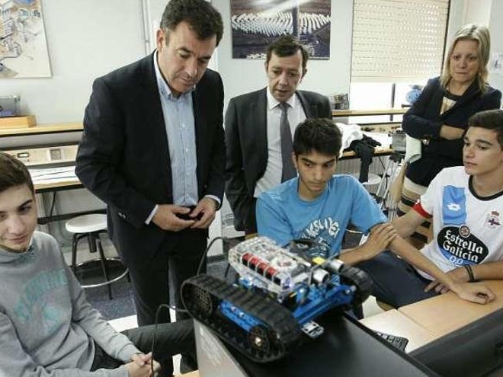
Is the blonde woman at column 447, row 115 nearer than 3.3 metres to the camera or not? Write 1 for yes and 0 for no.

1

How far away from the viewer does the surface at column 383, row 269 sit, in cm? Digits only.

158.3

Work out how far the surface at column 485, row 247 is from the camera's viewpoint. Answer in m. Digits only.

1.503

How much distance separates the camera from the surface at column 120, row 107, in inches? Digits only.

55.5

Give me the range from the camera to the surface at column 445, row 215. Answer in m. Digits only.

1.586

